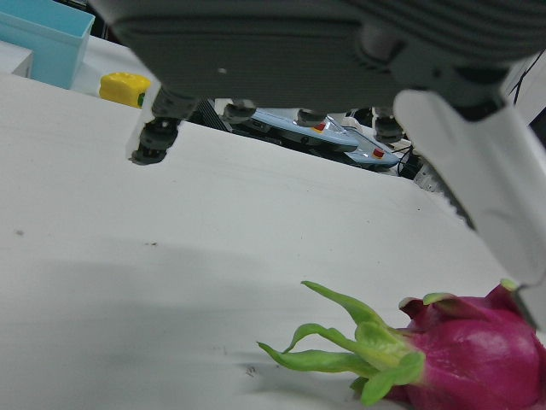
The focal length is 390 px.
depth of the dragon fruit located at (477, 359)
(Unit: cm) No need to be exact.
Its depth is about 25 centimeters.

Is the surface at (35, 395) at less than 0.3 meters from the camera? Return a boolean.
true

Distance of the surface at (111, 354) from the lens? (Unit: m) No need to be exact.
Around 0.25 meters.

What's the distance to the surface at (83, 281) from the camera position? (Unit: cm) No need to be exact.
That's 28 centimeters.

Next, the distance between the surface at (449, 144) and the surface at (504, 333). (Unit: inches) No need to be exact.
About 9 inches.

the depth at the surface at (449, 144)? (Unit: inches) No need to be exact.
Close to 3 inches.

